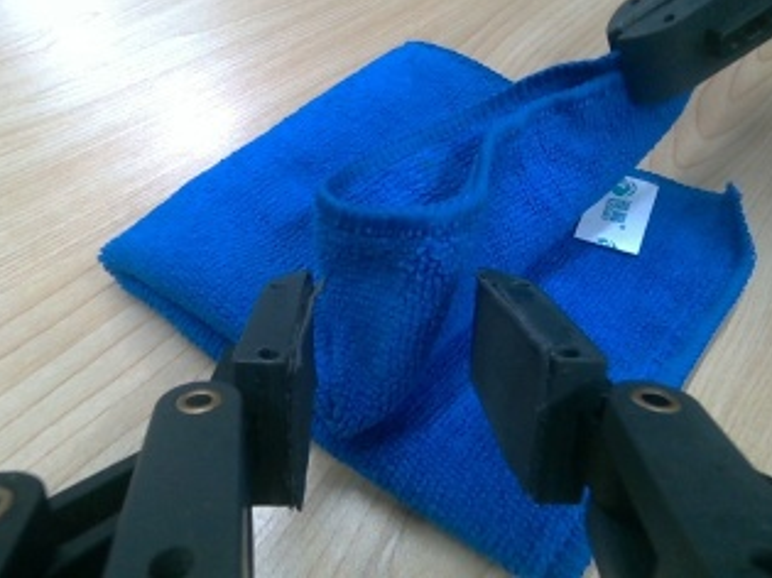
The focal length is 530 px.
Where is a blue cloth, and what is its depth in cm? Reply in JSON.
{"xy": [430, 177], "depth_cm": 13.8}
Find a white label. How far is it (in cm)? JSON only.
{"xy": [613, 224], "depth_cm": 18.2}
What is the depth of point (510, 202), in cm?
14.6
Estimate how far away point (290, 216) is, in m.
0.161
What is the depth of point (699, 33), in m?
0.135
